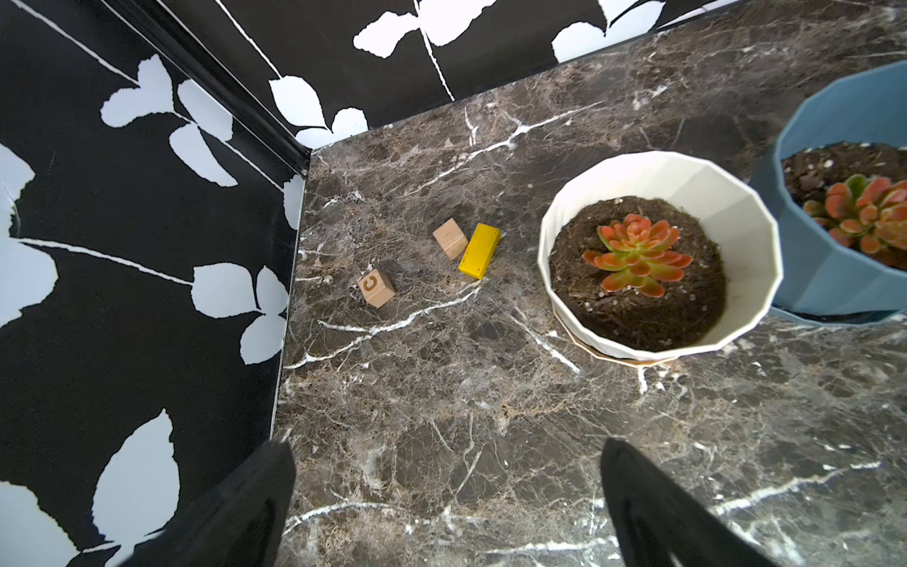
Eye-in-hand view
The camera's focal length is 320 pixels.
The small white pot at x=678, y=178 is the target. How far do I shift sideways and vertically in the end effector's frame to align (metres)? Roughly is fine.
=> right by 0.17 metres and up by 0.04 metres
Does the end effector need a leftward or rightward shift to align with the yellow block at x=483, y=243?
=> right
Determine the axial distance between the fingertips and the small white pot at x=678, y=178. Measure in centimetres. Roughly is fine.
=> 17 centimetres
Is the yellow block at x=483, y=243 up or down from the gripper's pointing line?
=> down
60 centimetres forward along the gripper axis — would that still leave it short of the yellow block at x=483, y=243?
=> no
